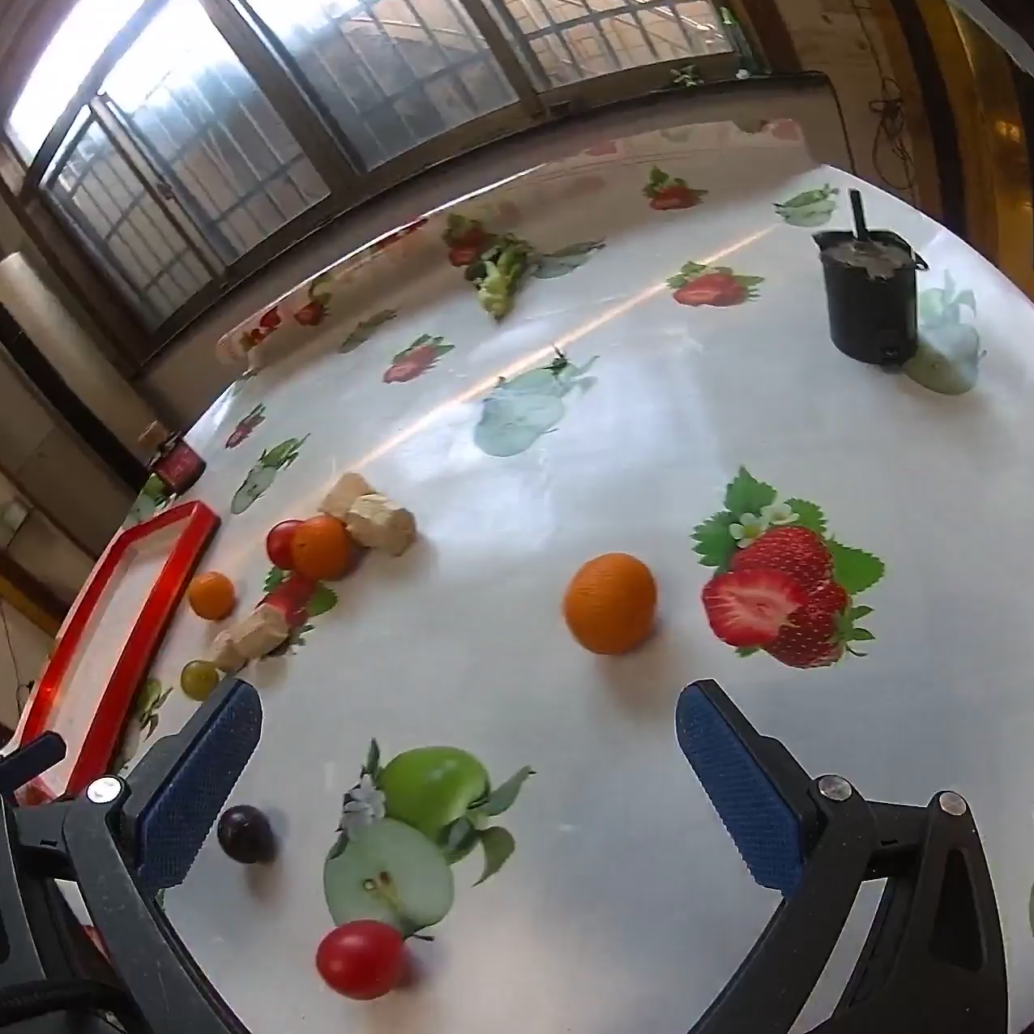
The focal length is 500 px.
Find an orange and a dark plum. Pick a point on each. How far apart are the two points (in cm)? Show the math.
Orange: pixel (610, 603), depth ≈ 15.9 cm
Dark plum: pixel (245, 832), depth ≈ 17.5 cm
Gap across the image ≈ 18.0 cm
Depth gap = 17.5 - 15.9 = 1.6 cm
Total distance = √(gap across the image² + depth gap²) = √(18.0² + 1.6²) = 18.1 cm
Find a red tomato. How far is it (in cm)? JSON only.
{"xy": [361, 958], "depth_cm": 11.4}
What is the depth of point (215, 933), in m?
0.16
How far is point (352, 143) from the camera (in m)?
1.18
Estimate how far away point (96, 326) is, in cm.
166.1
